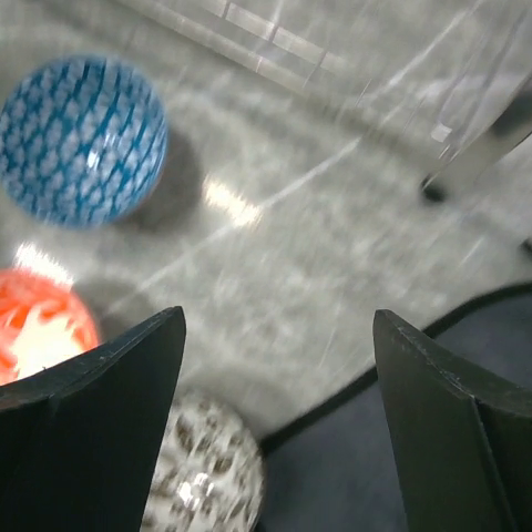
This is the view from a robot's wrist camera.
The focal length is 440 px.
**Question:** With x increasing rightward, is the step dx from the blue bowl at x=80, y=139 to the image centre positive?
1: yes
2: no
**Answer:** 1

**Question:** If someone looks at a mirrored copy of this photo, which side, right or left, should they search for the blue bowl at x=80, y=139?
1: right
2: left
**Answer:** 1

